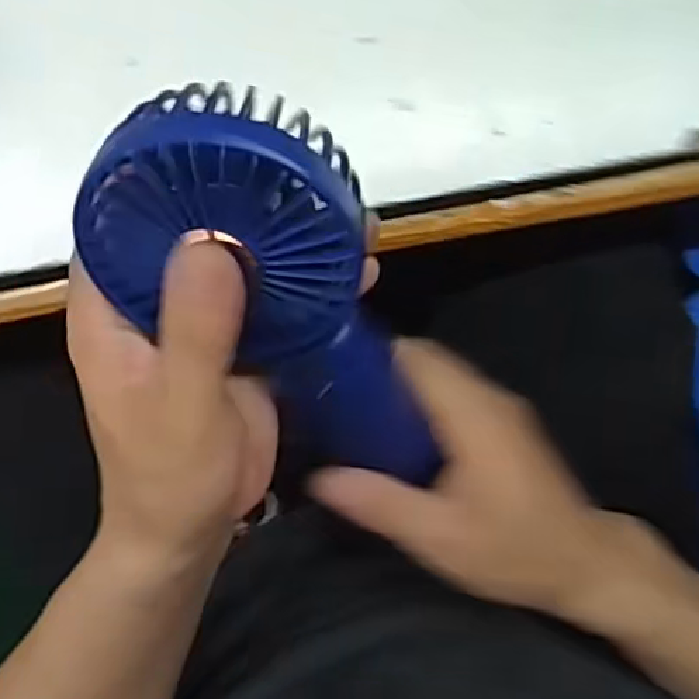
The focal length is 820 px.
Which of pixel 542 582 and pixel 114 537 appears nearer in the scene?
pixel 114 537

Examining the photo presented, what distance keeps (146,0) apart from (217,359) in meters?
0.193

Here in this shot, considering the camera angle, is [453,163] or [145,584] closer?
[145,584]

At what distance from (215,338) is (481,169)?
0.550ft

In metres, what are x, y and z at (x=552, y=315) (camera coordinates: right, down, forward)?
(0.132, -0.022, 0.520)

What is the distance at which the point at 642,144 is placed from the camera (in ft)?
1.214

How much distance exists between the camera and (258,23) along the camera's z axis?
1.199 ft

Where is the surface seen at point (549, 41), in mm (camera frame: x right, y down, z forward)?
(93, -141, 370)

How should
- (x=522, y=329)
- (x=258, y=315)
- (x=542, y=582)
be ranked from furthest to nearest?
(x=522, y=329), (x=542, y=582), (x=258, y=315)

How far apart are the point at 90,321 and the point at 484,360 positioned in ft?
1.082

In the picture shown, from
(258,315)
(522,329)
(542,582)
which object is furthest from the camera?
(522,329)

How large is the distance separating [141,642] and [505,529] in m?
0.152

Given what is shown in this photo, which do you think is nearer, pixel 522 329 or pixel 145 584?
pixel 145 584

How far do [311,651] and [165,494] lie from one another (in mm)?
150

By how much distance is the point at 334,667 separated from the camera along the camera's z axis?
14.22 inches

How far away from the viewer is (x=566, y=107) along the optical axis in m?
0.370

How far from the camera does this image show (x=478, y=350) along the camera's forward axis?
556 mm

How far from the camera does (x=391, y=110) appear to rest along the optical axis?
0.366 meters

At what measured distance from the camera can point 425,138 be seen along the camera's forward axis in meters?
0.364

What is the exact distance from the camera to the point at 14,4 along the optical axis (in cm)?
35.9

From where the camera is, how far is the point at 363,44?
366 mm

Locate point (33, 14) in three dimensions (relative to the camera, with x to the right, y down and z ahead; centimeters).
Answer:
(-13.3, -14.3, 36.0)

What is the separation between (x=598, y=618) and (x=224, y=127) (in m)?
0.255
